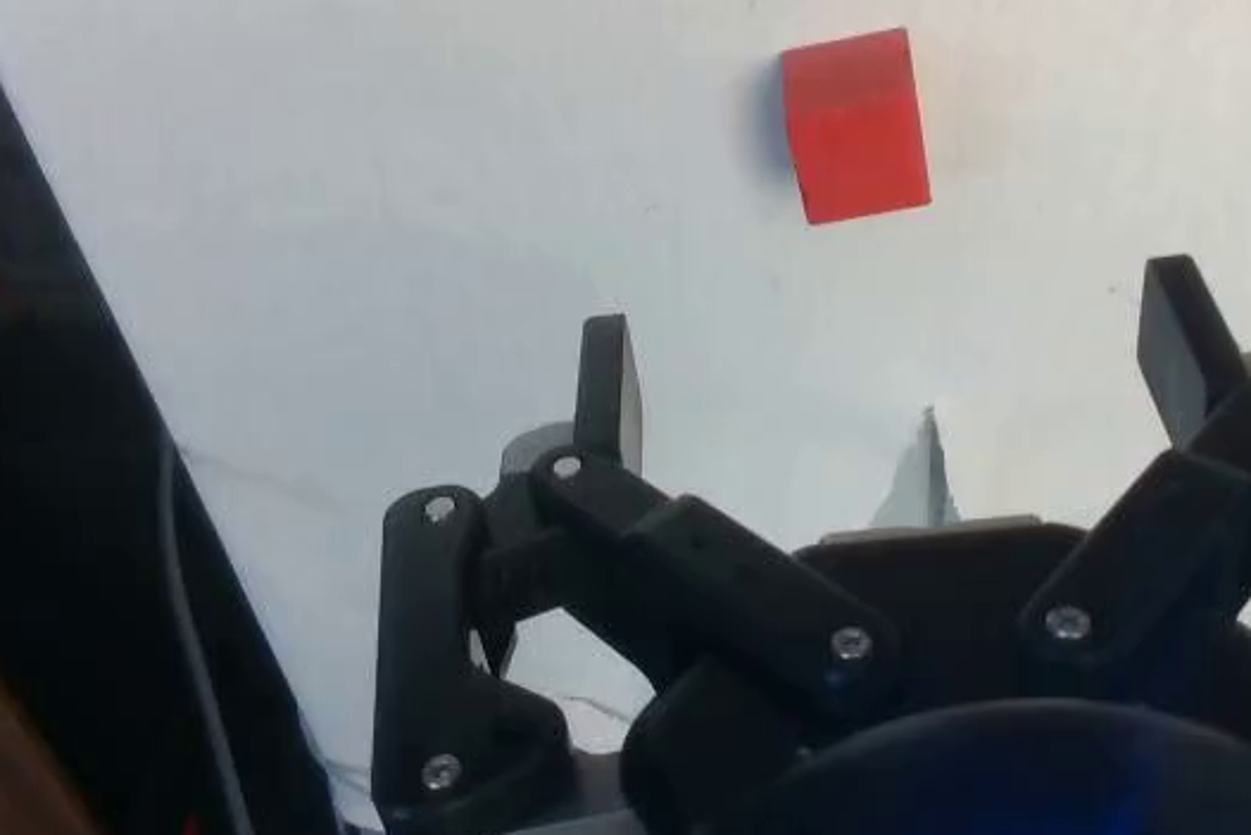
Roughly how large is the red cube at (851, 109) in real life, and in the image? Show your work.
Real size ≈ 6.5 cm
Endpoints: (840, 40), (868, 211)
Size in pixels = √((868 - 840)² + (211 - 40)²) = 173 px
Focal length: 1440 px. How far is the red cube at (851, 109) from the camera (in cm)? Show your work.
Depth = focal length · real size / size in pixels = 1440 · 6.5 / 173 = 54.1 cm
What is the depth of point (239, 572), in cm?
79.4
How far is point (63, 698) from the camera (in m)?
1.260
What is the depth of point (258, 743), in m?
1.208
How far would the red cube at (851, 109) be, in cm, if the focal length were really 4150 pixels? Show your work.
Depth = focal length · real size / size in pixels = 4150 · 6.5 / 173 = 155.9 cm
